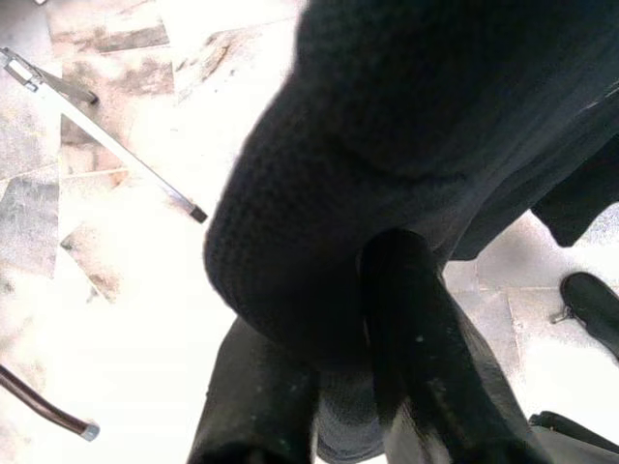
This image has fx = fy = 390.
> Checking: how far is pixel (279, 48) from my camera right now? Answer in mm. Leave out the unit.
906
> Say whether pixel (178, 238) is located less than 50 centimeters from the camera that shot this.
No.
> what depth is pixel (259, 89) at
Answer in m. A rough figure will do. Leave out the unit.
0.88
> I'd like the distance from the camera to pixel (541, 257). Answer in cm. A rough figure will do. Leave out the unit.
66
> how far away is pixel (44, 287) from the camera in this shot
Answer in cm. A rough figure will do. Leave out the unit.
84
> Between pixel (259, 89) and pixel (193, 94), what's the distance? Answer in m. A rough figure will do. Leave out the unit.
0.16
